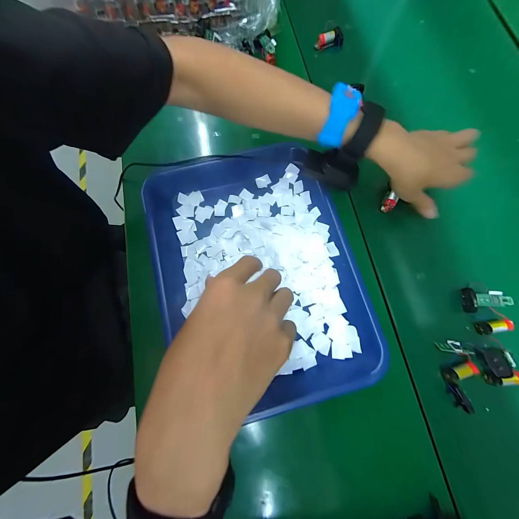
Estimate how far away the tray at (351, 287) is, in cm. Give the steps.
Endpoints: (219, 158), (296, 408)
Actual size ≈ 36.1 cm
Apparent size = √((296 - 219)² + (408 - 158)²) = 262 px
Focal length ≈ 230 px
Distance from the camera = focal length × actual size / apparent size = 230 × 36.1 / 262 = 31.7 cm
